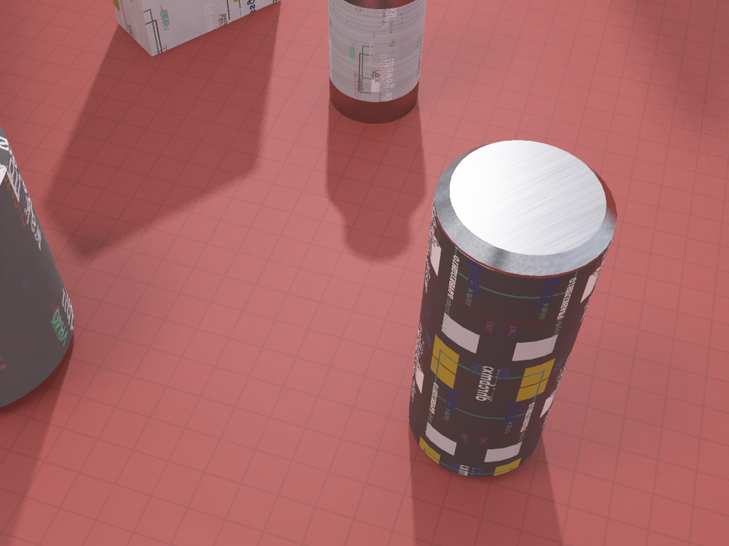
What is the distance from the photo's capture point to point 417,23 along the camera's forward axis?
43.7cm

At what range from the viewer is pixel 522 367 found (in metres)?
0.29

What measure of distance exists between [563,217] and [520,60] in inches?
10.76

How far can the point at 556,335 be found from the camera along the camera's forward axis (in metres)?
0.28

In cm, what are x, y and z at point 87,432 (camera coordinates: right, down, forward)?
(-10.9, 6.3, 36.2)

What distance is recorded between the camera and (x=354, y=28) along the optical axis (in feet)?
1.42

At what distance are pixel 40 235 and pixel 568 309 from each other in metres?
0.20

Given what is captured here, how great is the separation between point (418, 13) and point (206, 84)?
12.7 cm

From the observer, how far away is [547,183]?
0.27 meters

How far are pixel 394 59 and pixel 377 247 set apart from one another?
0.309 ft

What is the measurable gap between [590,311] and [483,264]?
0.545ft

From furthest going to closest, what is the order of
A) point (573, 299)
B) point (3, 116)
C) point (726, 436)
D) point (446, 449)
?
point (3, 116), point (726, 436), point (446, 449), point (573, 299)

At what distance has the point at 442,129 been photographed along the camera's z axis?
0.47 m

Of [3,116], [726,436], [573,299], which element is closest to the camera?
[573,299]

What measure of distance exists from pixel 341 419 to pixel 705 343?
0.16 metres

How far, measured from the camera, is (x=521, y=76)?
50.1 centimetres

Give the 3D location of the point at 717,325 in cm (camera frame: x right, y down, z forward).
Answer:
(15.4, 2.3, 40.1)

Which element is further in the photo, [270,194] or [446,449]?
[270,194]

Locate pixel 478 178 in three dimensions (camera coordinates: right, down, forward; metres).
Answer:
(0.033, -0.028, 0.267)

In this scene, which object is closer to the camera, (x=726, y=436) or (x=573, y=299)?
(x=573, y=299)

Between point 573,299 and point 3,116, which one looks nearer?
point 573,299

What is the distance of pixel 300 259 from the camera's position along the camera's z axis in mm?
419

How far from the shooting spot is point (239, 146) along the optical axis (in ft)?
1.52
